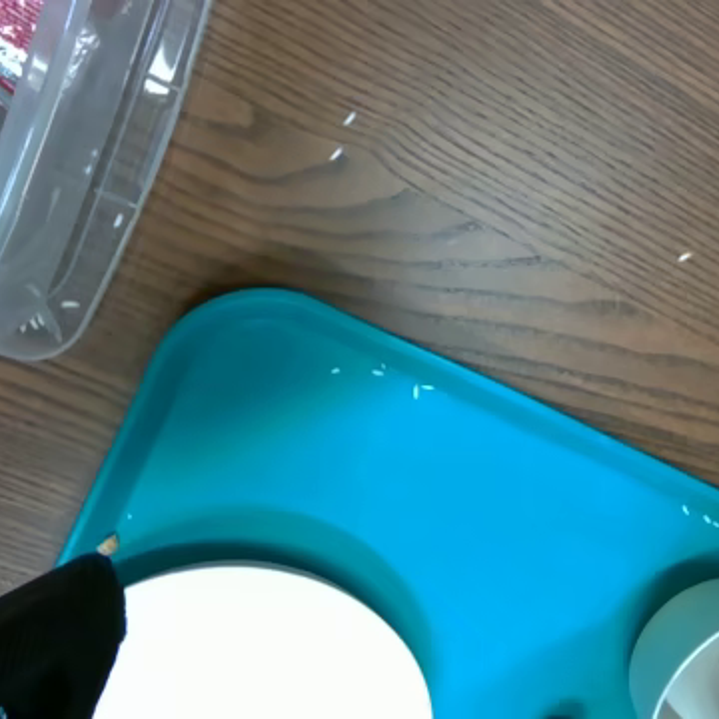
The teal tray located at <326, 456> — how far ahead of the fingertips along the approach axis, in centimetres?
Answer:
16.9 centimetres
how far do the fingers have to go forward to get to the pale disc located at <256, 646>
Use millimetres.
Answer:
135 millimetres
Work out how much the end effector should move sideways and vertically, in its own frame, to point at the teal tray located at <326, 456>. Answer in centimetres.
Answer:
4.7 centimetres left / 9.2 centimetres down
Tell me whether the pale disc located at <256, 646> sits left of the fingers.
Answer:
yes
